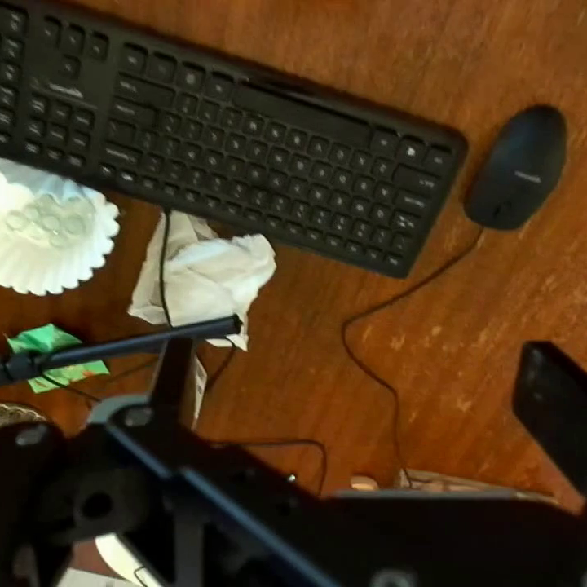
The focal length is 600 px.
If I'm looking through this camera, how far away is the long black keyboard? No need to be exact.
49 cm
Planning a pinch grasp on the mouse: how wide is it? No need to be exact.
6 cm
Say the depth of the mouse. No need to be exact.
48 cm
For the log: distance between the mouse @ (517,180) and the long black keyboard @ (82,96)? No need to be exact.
36 cm
